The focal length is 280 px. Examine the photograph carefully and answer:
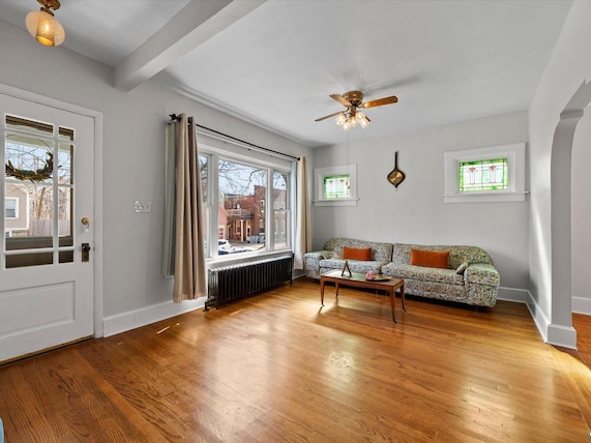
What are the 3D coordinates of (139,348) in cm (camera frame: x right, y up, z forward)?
(-145, -117, 255)

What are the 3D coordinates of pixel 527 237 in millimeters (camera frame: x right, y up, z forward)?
(3316, -229, 4017)

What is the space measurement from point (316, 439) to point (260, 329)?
1583mm

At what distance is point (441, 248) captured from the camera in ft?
14.7

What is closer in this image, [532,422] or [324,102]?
[532,422]

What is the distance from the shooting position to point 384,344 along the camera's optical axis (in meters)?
2.67

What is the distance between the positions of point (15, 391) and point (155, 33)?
9.51 ft

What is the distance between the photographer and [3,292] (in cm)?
223

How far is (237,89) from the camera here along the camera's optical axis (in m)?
3.33

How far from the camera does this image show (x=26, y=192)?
2335 millimetres

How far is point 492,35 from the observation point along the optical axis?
2358mm

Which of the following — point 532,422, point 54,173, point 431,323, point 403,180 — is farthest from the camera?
point 403,180

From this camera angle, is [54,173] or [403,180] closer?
[54,173]

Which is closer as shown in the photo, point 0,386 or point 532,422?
point 532,422

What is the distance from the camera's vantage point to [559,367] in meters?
2.26

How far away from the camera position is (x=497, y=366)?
227cm

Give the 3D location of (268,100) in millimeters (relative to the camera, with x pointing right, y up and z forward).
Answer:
(-356, 1596, 3667)

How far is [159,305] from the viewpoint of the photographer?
3.25m

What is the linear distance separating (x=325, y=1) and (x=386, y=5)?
447 mm

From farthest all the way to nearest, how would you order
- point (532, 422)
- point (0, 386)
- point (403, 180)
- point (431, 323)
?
point (403, 180) → point (431, 323) → point (0, 386) → point (532, 422)

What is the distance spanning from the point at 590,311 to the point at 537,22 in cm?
348

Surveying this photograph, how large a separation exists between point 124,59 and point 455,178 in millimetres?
4733

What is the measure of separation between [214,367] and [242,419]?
66 centimetres
